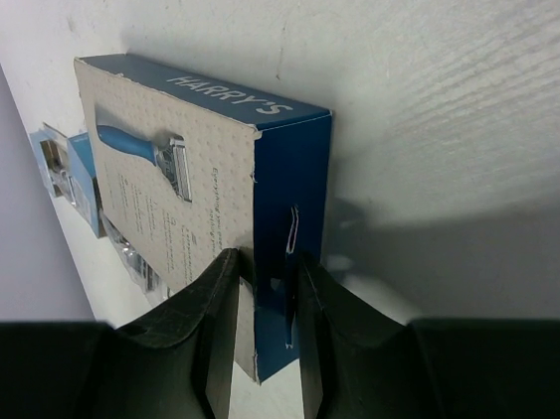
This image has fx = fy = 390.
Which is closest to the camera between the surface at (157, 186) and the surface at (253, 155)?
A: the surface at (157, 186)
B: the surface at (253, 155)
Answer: B
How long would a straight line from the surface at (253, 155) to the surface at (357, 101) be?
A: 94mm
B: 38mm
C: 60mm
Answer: B
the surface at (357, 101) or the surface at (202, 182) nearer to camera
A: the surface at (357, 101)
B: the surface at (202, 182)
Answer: A
